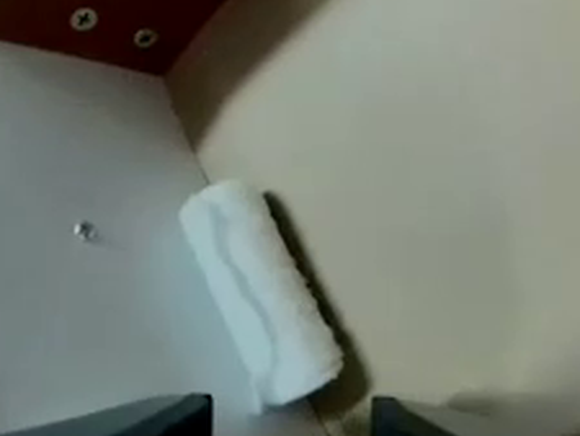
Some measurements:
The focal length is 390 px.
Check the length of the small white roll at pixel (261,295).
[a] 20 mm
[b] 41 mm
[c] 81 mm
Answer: c
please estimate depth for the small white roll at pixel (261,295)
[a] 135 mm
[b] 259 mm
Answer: a
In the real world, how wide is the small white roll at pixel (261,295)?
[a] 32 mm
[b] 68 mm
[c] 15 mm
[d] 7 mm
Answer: a
